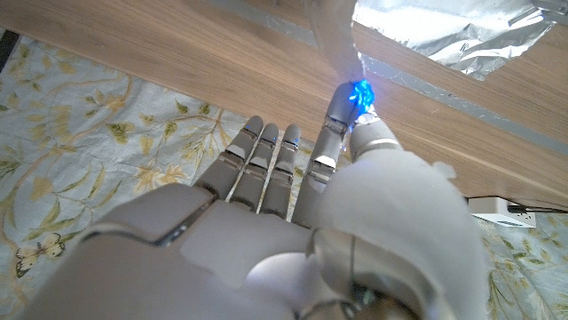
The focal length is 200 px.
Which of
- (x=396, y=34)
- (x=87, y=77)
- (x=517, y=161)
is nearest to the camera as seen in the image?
(x=396, y=34)

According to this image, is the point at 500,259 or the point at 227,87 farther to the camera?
the point at 500,259

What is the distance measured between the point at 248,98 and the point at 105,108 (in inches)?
12.42

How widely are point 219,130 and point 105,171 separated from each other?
0.24 metres

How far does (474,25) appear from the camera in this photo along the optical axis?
0.19 meters

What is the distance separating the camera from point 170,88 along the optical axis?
1.476 feet

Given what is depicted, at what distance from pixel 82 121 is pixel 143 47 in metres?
0.22

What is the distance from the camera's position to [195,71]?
1.221 ft

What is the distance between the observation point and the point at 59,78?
16.63 inches

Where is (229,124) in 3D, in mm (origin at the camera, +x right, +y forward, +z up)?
(-139, 469, 92)

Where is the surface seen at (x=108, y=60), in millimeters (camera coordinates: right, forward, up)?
(-375, 413, 205)

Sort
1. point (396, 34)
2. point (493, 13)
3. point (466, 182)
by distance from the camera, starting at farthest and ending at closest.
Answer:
point (466, 182), point (396, 34), point (493, 13)

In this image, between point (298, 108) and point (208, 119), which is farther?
point (208, 119)

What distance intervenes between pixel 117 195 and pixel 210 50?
323 mm

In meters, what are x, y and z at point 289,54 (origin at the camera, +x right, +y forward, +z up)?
(0.003, 0.282, 0.148)

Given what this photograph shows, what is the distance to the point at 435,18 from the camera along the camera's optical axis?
19.2 centimetres

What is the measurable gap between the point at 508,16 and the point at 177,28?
14.93 inches

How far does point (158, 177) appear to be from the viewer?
1.345 feet

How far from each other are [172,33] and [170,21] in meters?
0.02

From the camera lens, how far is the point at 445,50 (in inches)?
8.65

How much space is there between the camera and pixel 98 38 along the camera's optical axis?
356 millimetres

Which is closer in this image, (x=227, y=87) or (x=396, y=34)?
(x=396, y=34)

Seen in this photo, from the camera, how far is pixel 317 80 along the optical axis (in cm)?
31.4
